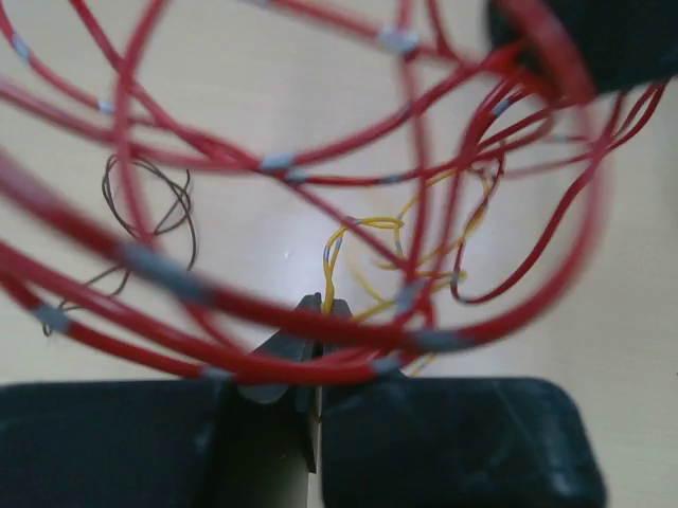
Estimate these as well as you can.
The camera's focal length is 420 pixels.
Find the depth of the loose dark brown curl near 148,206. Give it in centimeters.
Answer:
27.4 centimeters
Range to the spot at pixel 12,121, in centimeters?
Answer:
29.3 centimeters
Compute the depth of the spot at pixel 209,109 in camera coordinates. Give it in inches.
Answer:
12.1 inches
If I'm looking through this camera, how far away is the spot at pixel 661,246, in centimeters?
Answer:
28.4 centimeters
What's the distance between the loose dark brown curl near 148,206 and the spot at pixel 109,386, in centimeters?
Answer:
23.2 centimeters
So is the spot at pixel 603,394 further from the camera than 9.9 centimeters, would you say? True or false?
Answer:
true
